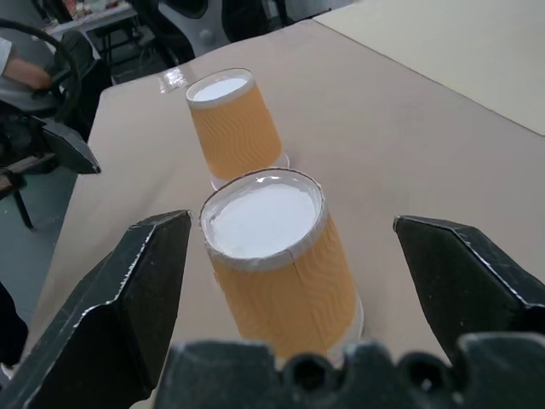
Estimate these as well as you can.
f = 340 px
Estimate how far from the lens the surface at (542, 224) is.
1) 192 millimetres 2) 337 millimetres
1) 192 millimetres

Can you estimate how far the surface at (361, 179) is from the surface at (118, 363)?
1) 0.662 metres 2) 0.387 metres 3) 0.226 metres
3) 0.226 metres

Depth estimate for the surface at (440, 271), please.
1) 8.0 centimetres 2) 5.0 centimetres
1) 8.0 centimetres

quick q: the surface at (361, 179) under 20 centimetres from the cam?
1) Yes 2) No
2) No

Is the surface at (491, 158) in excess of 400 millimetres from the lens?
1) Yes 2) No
2) No

